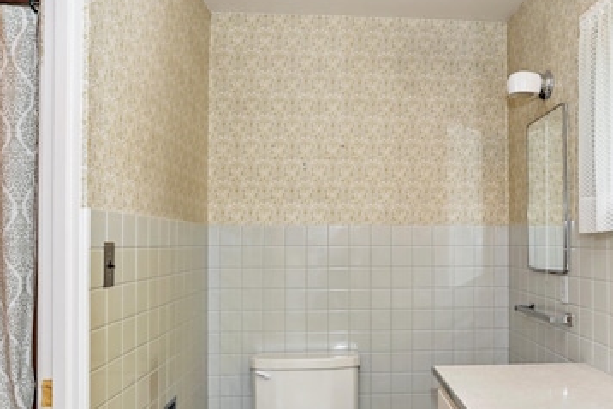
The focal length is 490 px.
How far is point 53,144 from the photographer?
1423 millimetres

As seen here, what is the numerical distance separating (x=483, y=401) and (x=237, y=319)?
155cm

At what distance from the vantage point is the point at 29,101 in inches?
59.9

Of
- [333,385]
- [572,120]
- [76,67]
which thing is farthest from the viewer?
[333,385]

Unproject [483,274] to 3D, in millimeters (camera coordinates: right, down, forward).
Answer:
(955, 376, 2510)

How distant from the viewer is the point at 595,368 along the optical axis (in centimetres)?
154

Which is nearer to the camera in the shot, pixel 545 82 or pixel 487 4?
pixel 545 82

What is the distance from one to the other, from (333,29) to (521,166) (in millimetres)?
1202

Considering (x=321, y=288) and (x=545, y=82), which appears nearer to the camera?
(x=545, y=82)

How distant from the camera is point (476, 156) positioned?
8.46 feet

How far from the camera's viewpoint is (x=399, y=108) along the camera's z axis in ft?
8.60

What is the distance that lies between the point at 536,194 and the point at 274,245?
4.31 ft

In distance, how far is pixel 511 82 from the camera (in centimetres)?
205

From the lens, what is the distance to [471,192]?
8.42ft

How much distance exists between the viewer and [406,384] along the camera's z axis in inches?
97.2

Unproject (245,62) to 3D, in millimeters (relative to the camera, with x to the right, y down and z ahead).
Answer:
(-284, -712, 2705)

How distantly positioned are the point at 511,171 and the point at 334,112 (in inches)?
38.6

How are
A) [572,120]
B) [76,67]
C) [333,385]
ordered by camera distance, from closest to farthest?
1. [76,67]
2. [572,120]
3. [333,385]

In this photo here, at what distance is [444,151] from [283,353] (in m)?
1.35

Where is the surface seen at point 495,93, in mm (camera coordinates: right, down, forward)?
(1031, -598, 2616)

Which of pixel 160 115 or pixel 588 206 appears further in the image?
pixel 160 115

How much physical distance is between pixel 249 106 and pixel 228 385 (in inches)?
56.5

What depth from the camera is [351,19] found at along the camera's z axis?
2.69 m
